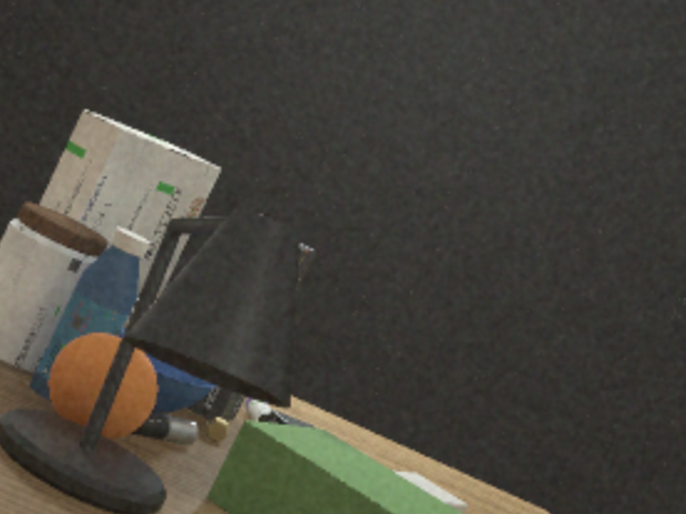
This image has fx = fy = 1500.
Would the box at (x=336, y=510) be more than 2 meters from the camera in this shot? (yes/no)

no

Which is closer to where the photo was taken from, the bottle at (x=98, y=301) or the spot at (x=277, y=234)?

the spot at (x=277, y=234)

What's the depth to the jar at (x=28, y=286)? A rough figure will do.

around 1.22 meters

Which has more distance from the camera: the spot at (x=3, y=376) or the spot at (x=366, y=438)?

the spot at (x=366, y=438)

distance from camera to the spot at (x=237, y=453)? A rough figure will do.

around 1.15 meters

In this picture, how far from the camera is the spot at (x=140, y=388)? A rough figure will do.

around 1.13 meters

